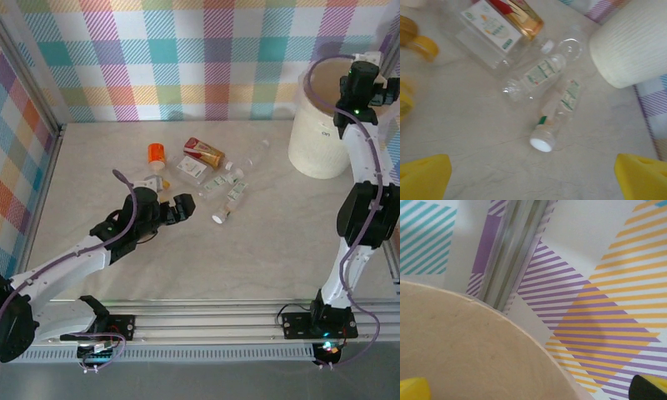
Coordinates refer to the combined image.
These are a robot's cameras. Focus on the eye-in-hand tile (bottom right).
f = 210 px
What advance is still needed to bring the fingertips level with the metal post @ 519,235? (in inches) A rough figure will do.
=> Estimated 9 inches.
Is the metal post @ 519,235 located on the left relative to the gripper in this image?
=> yes
